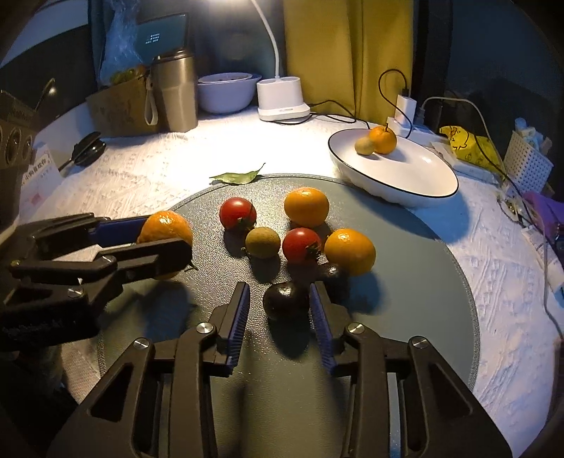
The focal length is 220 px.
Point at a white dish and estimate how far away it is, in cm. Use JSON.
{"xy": [410, 177], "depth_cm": 23.8}
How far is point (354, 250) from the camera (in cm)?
13.4
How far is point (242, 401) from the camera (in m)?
0.095
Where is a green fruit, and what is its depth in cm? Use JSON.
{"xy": [261, 242], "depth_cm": 15.1}
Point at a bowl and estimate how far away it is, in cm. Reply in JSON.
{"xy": [220, 97], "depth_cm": 35.9}
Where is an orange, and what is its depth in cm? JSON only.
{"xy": [306, 205], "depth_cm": 16.5}
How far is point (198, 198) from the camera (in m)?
0.215
